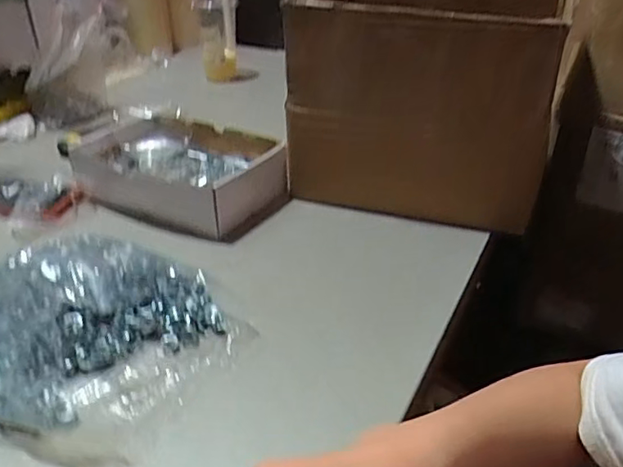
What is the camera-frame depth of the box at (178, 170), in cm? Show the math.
Edges: (70, 147), (285, 201)
True size across the line of sight ≈ 29.6 cm
Apparent size = sqrt((285 - 70)^2 + (201 - 147)^2) = 222 px
Focal length ≈ 580 px
Distance from the camera = focal length * true size / apparent size = 580 * 29.6 / 222 = 77.3 cm
